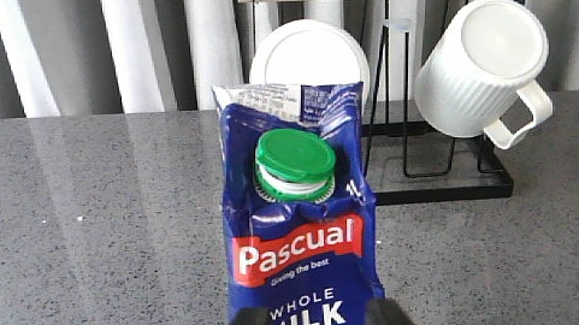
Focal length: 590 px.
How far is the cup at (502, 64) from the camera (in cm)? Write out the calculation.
Physical span ≈ 11.2 cm
Opposite edges: (457, 136), (534, 16)
Span in pixels = √((534 − 457)² + (136 − 16)²) = 143 px
Depth = focal length × physical span ÷ span in pixels = 590 × 11.2 ÷ 143 = 46.2 cm
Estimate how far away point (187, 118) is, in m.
0.65
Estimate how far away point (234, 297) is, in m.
0.22
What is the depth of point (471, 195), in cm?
52.2
